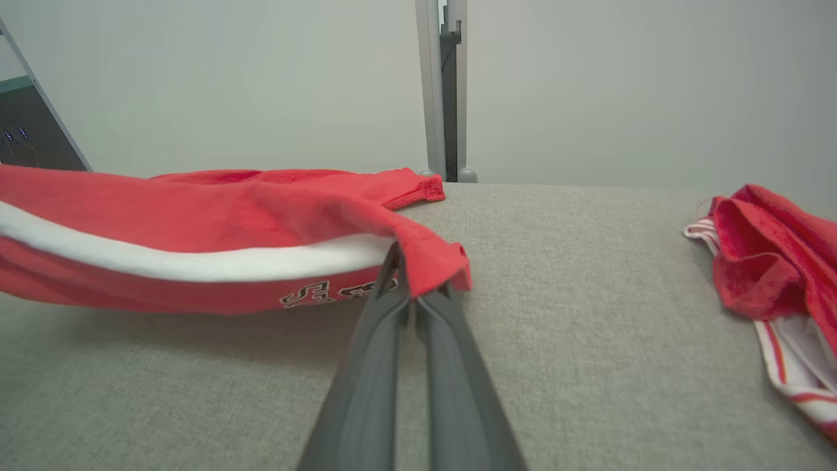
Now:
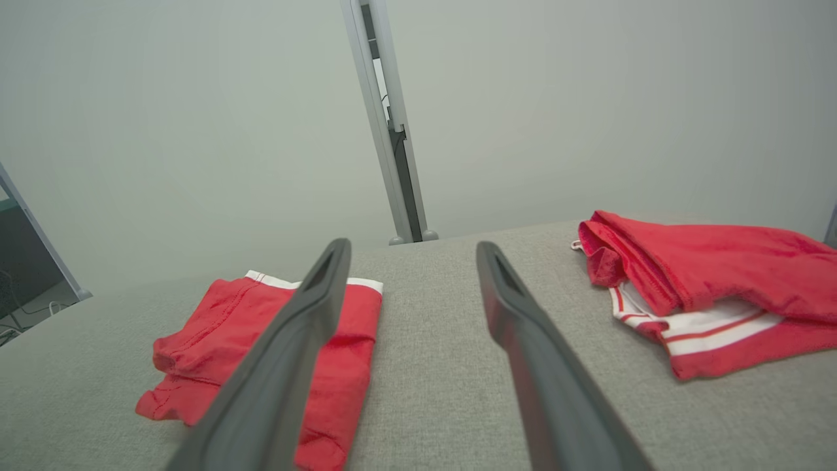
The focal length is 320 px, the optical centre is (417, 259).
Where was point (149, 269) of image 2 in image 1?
[154, 163]
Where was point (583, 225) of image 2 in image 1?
[727, 205]
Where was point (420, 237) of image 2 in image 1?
[455, 175]
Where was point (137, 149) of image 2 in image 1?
[137, 15]
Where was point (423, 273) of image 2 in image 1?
[451, 230]
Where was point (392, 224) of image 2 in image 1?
[424, 152]
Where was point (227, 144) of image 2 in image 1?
[238, 20]
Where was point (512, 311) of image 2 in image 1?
on the gripper
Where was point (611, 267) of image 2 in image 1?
[777, 290]
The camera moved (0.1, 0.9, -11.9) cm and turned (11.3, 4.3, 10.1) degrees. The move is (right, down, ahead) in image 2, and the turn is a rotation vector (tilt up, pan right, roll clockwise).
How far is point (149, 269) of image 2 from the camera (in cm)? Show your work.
Same point in image 1: (154, 163)
Lens distortion: small
Corrected for the turn = (154, 163) rotated by (-11.3, -4.3, -10.1) degrees = (111, 275)
Disparity in x = 111 - 149 = -38 px
Pixels from centre = 111 - 417 = -306 px
Depth = (focal length * move right - pixels from centre * move ahead) / disparity = (320 * 0.1 - (-306) * (-11.9)) / (-38) = (32 - 3641.4) / (-38) = -3609.4 / (-38) = 95.0 cm
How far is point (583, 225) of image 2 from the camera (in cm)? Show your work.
Same point in image 1: (727, 205)
Lens distortion: too large to triangulate
Depth by eye: about 33.9 cm
